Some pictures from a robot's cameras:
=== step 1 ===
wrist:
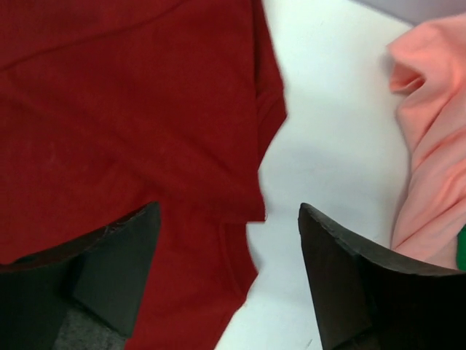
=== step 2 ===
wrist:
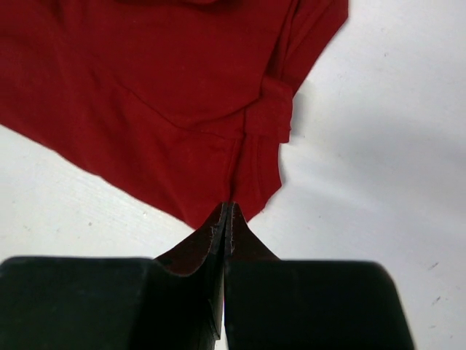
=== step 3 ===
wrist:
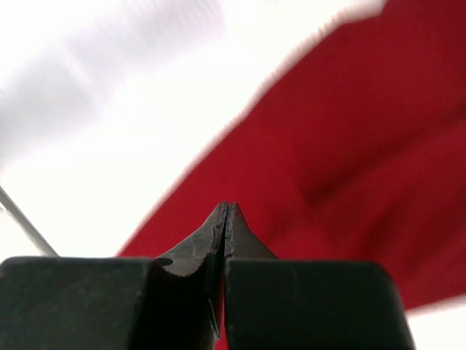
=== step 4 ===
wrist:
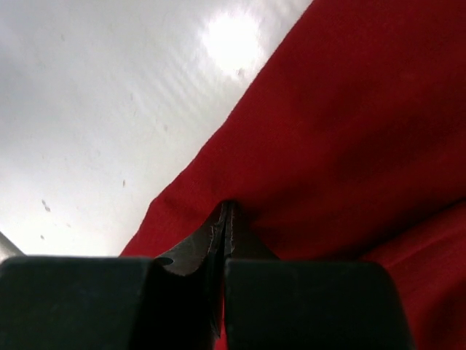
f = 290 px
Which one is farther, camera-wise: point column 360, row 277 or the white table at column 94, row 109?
white table at column 94, row 109
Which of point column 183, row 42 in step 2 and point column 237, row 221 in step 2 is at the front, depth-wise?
point column 237, row 221 in step 2
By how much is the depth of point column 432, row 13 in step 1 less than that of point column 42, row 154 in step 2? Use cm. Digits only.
5.4
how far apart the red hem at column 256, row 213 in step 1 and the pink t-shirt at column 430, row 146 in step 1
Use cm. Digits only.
14.8
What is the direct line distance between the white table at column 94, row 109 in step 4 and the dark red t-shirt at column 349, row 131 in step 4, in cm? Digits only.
12.1
